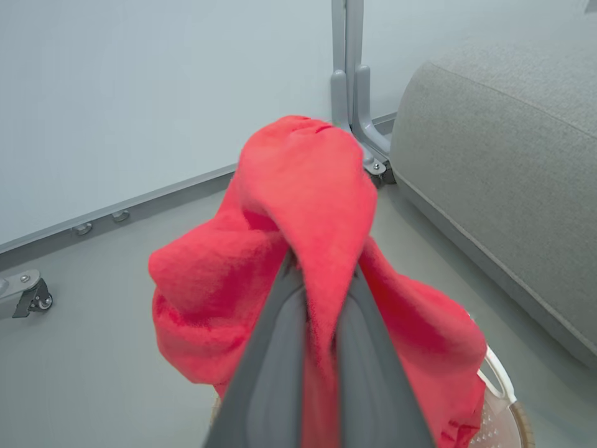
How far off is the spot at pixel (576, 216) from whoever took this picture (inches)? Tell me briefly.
12.5 in or so.
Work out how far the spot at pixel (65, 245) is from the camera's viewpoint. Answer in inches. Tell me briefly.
28.4 in.
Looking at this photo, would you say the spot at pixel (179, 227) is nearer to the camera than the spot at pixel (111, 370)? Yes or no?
No
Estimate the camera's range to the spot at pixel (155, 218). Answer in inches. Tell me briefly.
29.6 in.
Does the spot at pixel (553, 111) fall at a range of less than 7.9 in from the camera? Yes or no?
No
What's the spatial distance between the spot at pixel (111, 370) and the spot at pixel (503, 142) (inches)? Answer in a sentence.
My estimate is 27.2 in.
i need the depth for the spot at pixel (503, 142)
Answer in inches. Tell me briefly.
14.7 in from the camera.
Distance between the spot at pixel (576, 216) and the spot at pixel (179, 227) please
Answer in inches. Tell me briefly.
Close to 28.2 in.
